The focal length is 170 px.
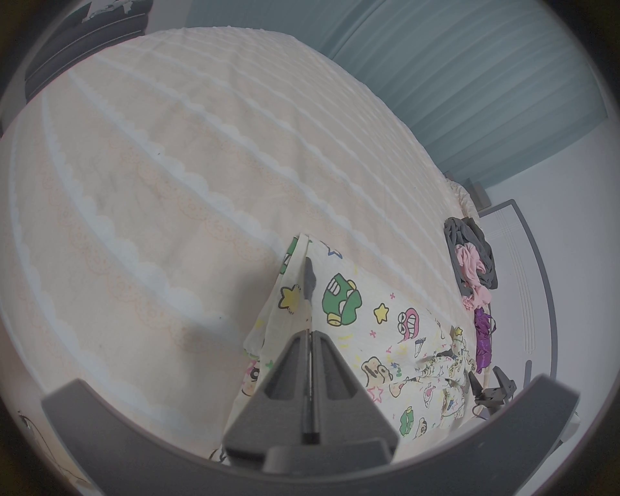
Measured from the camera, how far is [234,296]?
0.368ft

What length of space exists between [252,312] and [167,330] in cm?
6.0

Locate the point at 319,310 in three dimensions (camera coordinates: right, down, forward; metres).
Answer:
(0.008, 0.050, 0.131)

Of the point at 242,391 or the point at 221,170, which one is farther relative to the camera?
the point at 221,170

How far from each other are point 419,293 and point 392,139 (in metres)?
0.512

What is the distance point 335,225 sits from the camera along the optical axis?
0.188 m

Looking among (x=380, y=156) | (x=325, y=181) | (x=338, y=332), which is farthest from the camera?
(x=380, y=156)

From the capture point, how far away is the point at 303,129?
22.2cm

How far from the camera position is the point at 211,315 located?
0.326ft

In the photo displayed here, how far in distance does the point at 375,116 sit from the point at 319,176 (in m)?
0.523

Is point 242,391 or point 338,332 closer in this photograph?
point 242,391

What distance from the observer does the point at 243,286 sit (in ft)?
0.386

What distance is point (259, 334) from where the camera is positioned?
4.29 inches

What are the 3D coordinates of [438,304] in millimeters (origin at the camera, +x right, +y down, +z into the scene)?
(260, 115, 278)

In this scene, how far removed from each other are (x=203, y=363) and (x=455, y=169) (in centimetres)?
192.6

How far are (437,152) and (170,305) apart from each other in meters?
1.770

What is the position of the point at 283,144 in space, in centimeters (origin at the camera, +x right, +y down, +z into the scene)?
(-3.2, -12.9, 18.8)

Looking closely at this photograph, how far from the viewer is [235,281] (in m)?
0.116

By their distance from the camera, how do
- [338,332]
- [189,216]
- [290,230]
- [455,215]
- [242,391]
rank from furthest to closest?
1. [455,215]
2. [290,230]
3. [338,332]
4. [189,216]
5. [242,391]

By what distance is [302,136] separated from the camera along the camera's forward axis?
213 millimetres

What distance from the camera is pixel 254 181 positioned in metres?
0.152

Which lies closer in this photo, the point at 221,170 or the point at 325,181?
the point at 221,170

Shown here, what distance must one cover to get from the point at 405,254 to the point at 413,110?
4.575 feet
